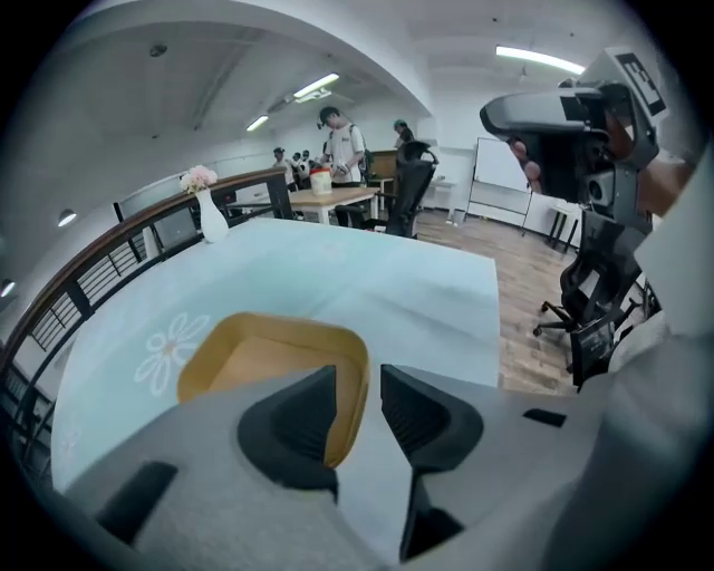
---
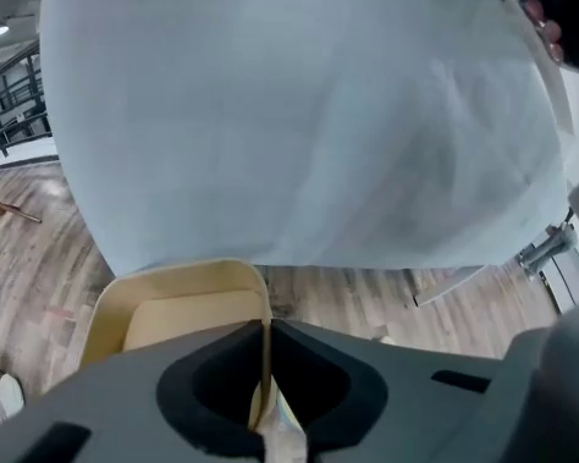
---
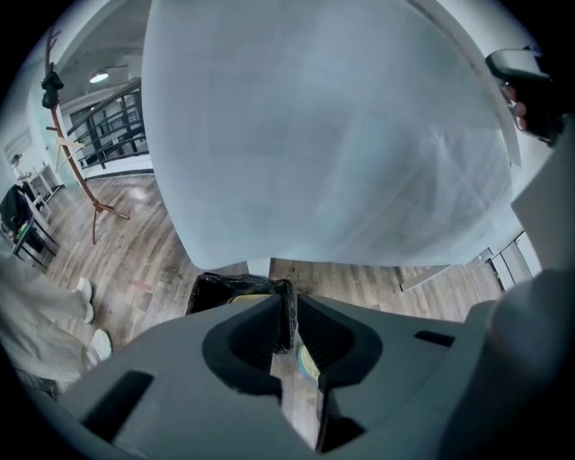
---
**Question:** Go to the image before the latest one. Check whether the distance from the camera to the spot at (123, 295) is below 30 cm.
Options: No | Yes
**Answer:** Yes

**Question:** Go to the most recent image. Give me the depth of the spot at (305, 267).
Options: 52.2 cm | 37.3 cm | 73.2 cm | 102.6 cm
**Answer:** 73.2 cm

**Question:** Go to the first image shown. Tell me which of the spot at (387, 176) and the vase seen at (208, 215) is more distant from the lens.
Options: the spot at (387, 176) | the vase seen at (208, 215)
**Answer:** the spot at (387, 176)

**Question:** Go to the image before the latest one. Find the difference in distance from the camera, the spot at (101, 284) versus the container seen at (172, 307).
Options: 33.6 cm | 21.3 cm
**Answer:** 33.6 cm

